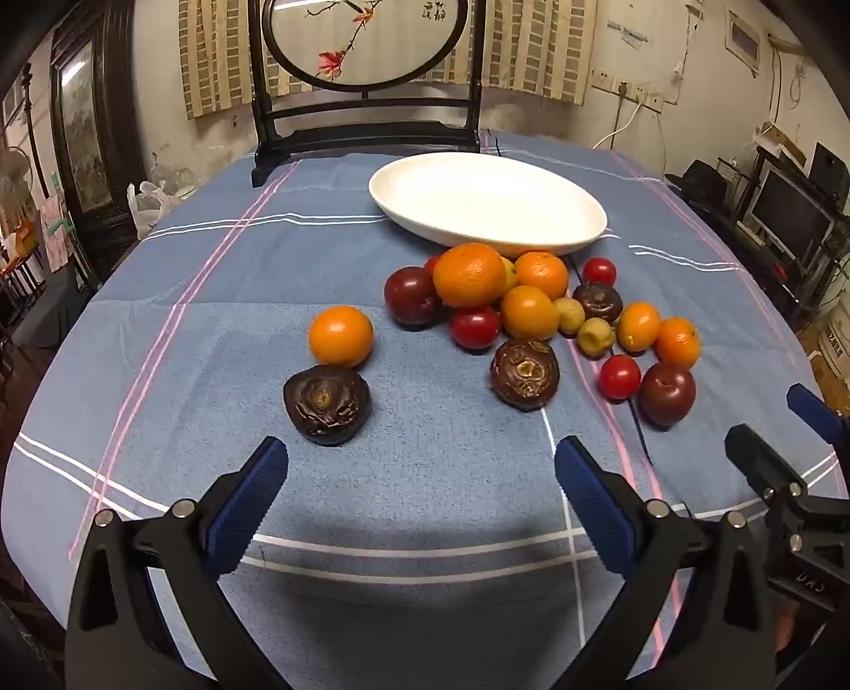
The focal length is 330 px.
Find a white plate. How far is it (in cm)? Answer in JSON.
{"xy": [450, 197], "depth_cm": 35.4}
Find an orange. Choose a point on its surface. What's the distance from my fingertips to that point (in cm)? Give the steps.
Where the fingertips would meet: pixel (419, 434), depth ~ 13.1 cm
Orange: pixel (340, 331), depth ~ 17.9 cm
Forward = object depth - fingertip depth = 17.9 - 13.1 = 4.8 cm
Right of the fingertips ~ -4.4 cm
Down from the fingertips ~ -4.4 cm
Total distance = sqrt(forward**2 + right**2 + down**2) = sqrt(4.8**2 + (-4.4)**2 + (-4.4)**2) = 7.9 cm
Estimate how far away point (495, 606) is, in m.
0.112
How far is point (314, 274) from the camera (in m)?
0.261
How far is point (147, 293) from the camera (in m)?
0.248
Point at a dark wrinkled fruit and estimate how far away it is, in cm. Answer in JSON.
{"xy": [325, 398], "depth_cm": 16.2}
